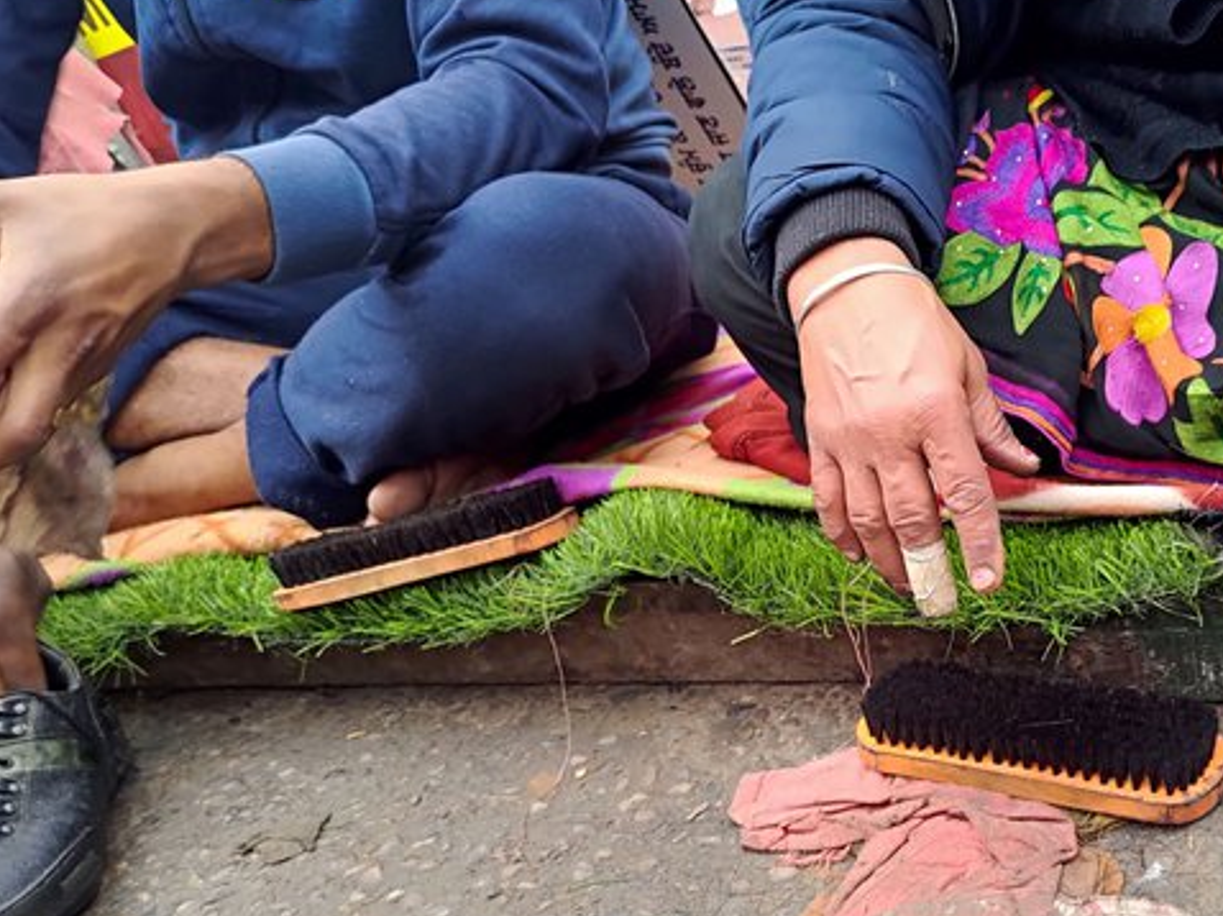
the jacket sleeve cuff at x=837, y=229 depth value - 798 mm
